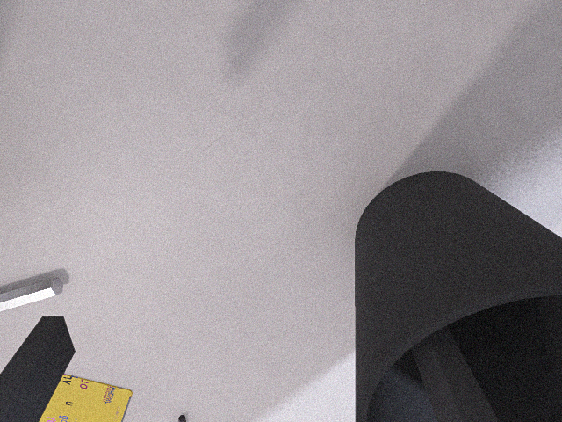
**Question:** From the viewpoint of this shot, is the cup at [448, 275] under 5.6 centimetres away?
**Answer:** no

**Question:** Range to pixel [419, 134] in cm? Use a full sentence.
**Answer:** From the viewpoint of this photo, pixel [419, 134] is 17.0 centimetres away.

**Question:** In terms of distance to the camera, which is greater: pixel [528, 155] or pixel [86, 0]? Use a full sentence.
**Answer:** Given pixel [528, 155] and pixel [86, 0], the farther one from the lens is pixel [528, 155].

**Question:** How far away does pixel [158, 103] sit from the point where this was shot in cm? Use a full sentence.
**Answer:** Pixel [158, 103] has a depth from the camera of 16.3 centimetres.

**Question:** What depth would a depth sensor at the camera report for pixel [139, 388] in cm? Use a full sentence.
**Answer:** The distance between the lens and pixel [139, 388] is 24.5 centimetres.

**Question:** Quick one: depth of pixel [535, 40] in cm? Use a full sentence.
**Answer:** From where the picture was taken, pixel [535, 40] is about 15.2 centimetres away.

